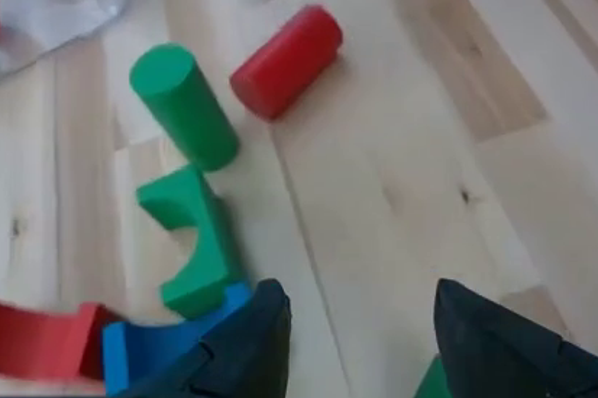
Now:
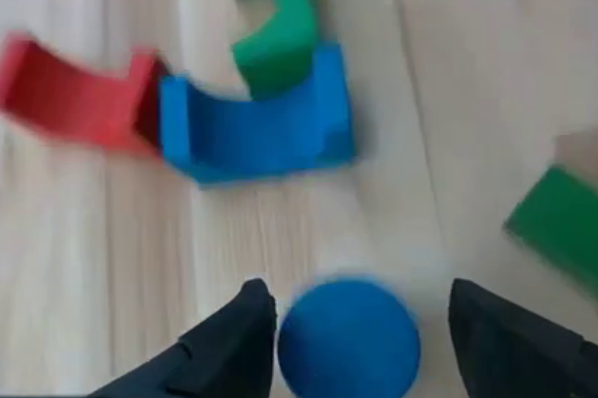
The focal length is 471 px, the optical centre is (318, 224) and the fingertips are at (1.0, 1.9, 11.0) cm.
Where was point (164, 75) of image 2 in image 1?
[106, 322]
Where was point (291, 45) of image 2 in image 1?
[206, 283]
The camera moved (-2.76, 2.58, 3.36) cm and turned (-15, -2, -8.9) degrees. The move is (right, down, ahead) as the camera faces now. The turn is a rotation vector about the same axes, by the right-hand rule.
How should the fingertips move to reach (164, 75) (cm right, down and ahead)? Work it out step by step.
In image 1: (106, 322)
Lens distortion: small
Corrected for the turn = (106, 322) rotated by (15, 2, 8.9) degrees = (125, 166)
Disparity in y = 166 - 75 = 91 px
Pixels from centre = 166 - 224 = -58 px
Depth = (focal length · move down - pixels from centre · move ahead) / disparity = (471 · 2.58 - (-58) · 3.36) / 91 = (1215.18 - (-194.88)) / 91 = 1410.06 / 91 = 15.5 cm
Right of the camera = (x - centre x) · depth / focal length = (164 - 318) · 15.5 / 471 = -5.1 cm
Down from the camera = (y - centre y) · depth / focal length = (75 - 224) · 15.5 / 471 = -4.9 cm
From the fingertips = (right, down, depth) - fingertips = (-5.1, -4.9, 15.5) - (1.0, 1.9, 11.0) = (-6.1, -6.8, 4.5) cm
Between the fingers? no
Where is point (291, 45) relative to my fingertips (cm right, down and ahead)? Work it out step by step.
In image 1: (206, 283)
Lens distortion: small
Corrected for the turn = (206, 283) rotated by (15, 2, 8.9) degrees = (224, 143)
Disparity in y = 143 - 45 = 98 px
Pixels from centre = 143 - 224 = -81 px
Depth = (focal length · move down - pixels from centre · move ahead) / disparity = (471 · 2.58 - (-81) · 3.36) / 98 = (1215.18 - (-272.16)) / 98 = 1487.34 / 98 = 15.2 cm
Right of the camera = (x - centre x) · depth / focal length = (291 - 318) · 15.2 / 471 = -0.9 cm
Down from the camera = (y - centre y) · depth / focal length = (45 - 224) · 15.2 / 471 = -5.8 cm
From the fingertips = (right, down, depth) - fingertips = (-0.9, -5.8, 15.2) - (1.0, 1.9, 11.0) = (-1.9, -7.7, 4.2) cm
Between the fingers? no
